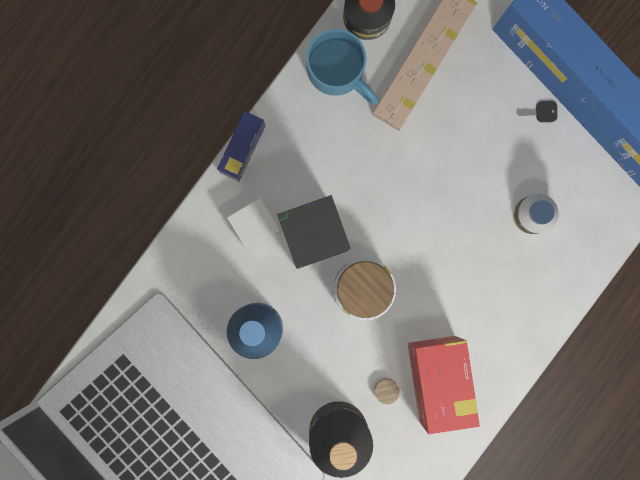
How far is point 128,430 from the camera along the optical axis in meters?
2.06

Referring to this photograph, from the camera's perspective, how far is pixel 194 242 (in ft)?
6.80

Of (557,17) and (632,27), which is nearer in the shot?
(557,17)

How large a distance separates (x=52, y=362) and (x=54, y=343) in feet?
0.11

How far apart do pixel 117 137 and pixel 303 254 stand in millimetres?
1021

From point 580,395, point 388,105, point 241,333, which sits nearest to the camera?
point 241,333

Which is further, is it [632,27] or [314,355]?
[632,27]

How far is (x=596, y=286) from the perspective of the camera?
2.08 metres

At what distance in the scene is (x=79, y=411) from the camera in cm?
205.6

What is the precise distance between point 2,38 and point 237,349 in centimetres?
112.4

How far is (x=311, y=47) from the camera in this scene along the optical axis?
79.00 inches

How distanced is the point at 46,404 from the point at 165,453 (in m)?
0.17

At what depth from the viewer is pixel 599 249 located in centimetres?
207.7

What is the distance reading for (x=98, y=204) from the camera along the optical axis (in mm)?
2819

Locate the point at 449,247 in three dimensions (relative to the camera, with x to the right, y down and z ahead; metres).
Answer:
(0.169, 0.010, 2.076)

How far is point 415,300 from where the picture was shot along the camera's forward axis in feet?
6.80

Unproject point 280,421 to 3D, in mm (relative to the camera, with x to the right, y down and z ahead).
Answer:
(-51, 236, 2069)
